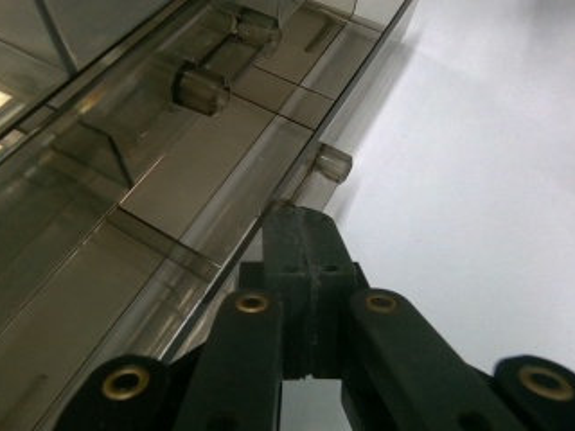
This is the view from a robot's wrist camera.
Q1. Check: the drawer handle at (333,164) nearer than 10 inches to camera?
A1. Yes

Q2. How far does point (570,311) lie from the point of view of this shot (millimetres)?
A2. Approximately 131 millimetres

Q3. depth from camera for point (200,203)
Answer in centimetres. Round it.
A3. Approximately 12 centimetres

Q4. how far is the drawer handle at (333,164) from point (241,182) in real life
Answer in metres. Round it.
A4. Approximately 0.03 metres

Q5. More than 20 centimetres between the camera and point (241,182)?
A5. No

